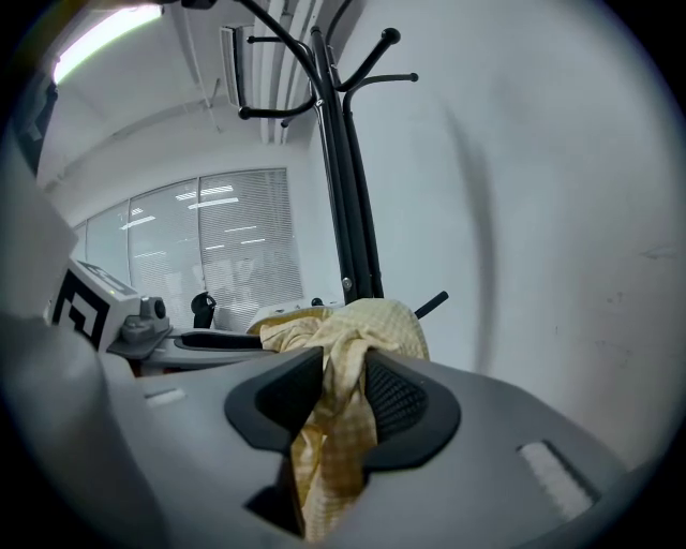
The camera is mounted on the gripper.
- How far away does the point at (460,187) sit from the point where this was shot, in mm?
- Around 372 millimeters.
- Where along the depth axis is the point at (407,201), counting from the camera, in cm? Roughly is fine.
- Around 57 centimeters.
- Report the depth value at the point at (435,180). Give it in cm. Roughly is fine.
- Depth: 44 centimeters.
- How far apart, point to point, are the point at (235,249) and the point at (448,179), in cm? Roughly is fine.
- 189 centimeters
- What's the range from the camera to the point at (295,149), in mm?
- 1756 millimeters, roughly.
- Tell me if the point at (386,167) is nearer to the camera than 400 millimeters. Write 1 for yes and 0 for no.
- 0
